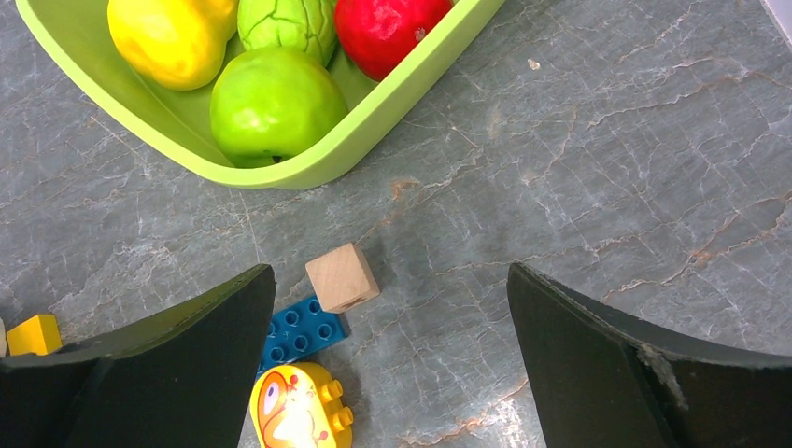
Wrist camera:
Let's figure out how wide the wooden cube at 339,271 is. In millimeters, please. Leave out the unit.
33
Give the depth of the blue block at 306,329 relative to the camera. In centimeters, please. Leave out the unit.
24.3
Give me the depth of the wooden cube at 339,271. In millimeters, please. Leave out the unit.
228
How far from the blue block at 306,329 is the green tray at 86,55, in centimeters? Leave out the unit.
22.5
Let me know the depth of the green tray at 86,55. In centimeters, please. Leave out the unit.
25.6
